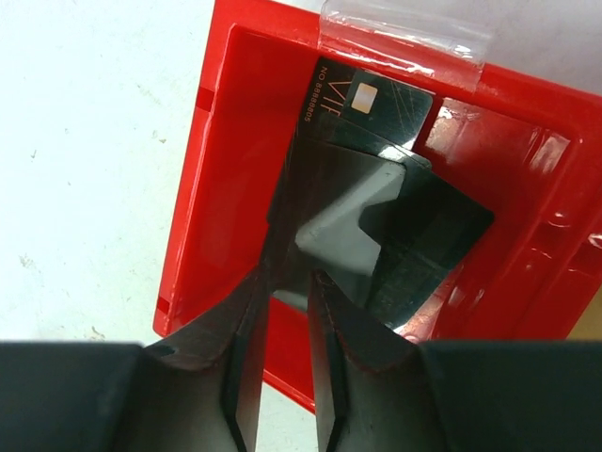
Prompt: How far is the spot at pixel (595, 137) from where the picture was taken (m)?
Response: 0.094 meters.

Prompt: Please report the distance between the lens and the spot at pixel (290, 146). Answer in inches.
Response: I'd estimate 7.5 inches.

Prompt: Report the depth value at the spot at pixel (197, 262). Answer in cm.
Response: The camera is 17.0 centimeters from the spot at pixel (197, 262).

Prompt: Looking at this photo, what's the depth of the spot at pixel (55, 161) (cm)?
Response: 30.5 centimeters or so.

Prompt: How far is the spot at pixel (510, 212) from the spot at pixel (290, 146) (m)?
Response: About 0.098 meters.

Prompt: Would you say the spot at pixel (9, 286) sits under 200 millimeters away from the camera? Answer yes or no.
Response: no

